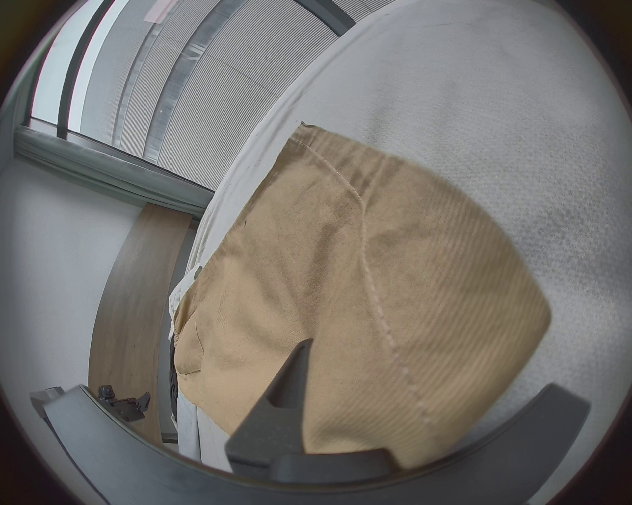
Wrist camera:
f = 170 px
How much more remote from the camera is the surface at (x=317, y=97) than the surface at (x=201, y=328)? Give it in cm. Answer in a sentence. How much farther the surface at (x=317, y=97) is than the surface at (x=201, y=328) from the camera: 2.7 centimetres.
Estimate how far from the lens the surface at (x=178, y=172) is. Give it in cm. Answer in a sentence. The distance from the camera to the surface at (x=178, y=172) is 95.0 centimetres.
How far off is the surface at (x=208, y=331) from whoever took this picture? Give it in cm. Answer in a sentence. The camera is separated from the surface at (x=208, y=331) by 15.2 centimetres.
